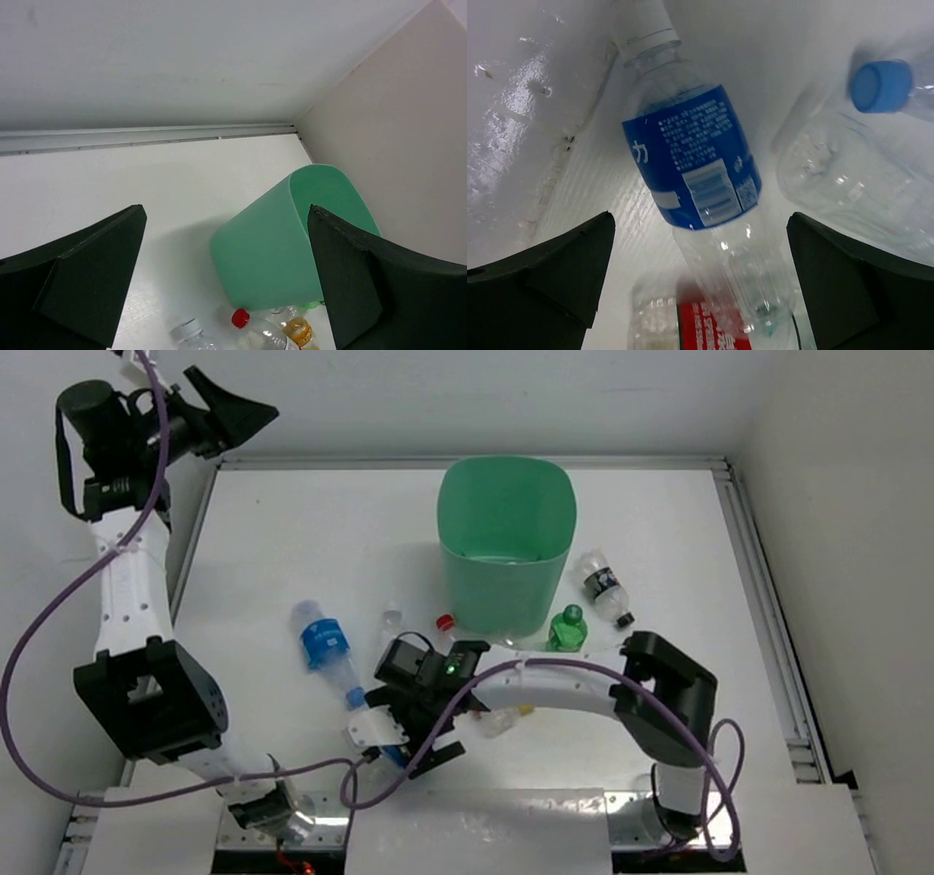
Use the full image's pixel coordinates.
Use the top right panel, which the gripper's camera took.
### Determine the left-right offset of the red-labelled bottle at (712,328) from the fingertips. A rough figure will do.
7 millimetres right.

